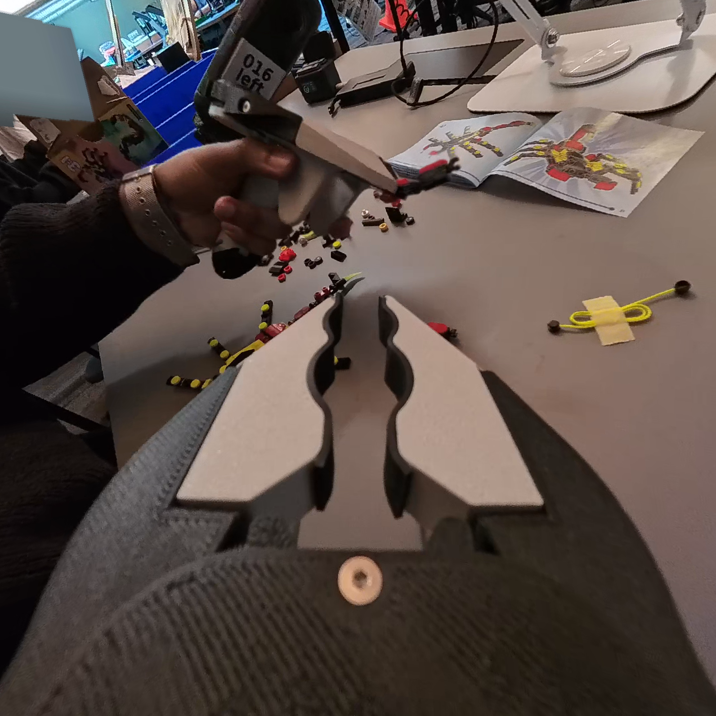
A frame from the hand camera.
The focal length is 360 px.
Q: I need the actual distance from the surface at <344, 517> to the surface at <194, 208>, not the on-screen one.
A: 23.4 cm.
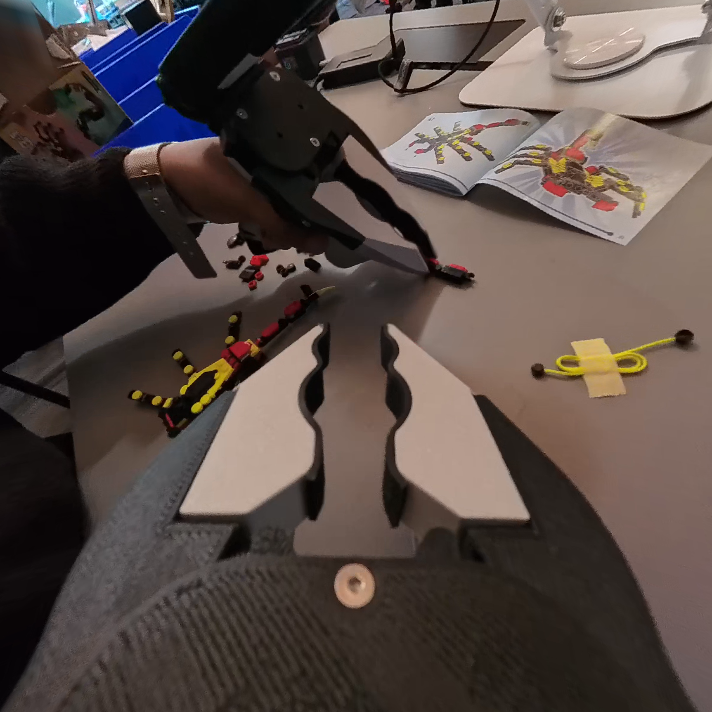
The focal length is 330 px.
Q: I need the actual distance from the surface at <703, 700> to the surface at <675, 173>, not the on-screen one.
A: 27.8 cm.
